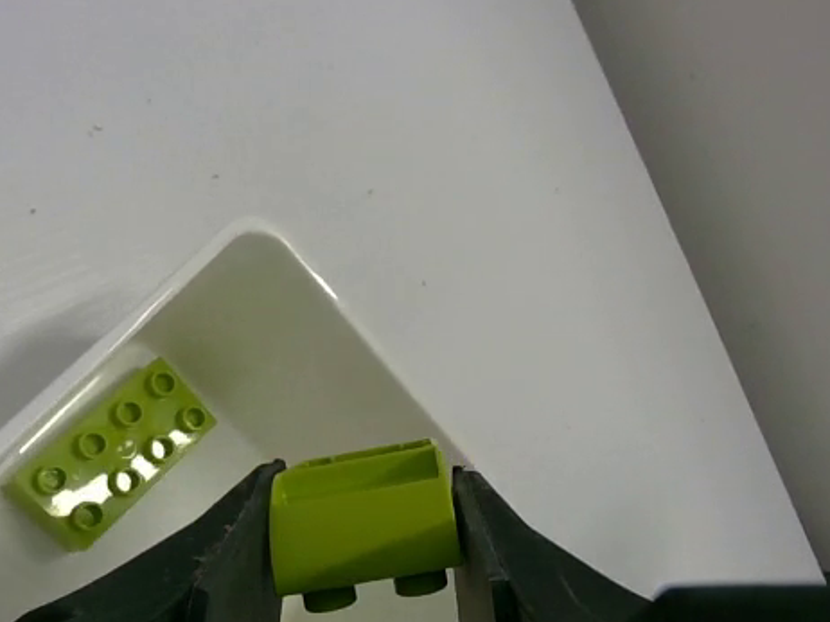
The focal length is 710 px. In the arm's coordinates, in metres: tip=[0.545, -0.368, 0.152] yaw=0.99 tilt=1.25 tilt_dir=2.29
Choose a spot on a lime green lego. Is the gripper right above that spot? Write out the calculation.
Lime green lego: pixel (94, 473)
Spot straight below the gripper: (370, 482)
Offset right in the picture ≈ -0.025 m
Offset up in the picture ≈ 0.015 m
Picture right, in the arm's axes = (cos(yaw), sin(yaw)) = (cos(0.99), sin(0.99)) = (0.549, 0.836)
Picture up, in the arm's axes = (-sin(yaw), cos(yaw)) = (-0.836, 0.549)
Move = offset right × picture right + offset up × picture up = -0.025 × (0.549, 0.836) + 0.015 × (-0.836, 0.549) = (-0.026, -0.013) m
Target = tip + move = (0.545, -0.368) + (-0.026, -0.013) = (0.519, -0.381) m
Length of the move = √((-0.026)² + (-0.013)²) = 0.029 m
Lined up (within 0.02 m)? 0.029 ≥ 0.02, so no
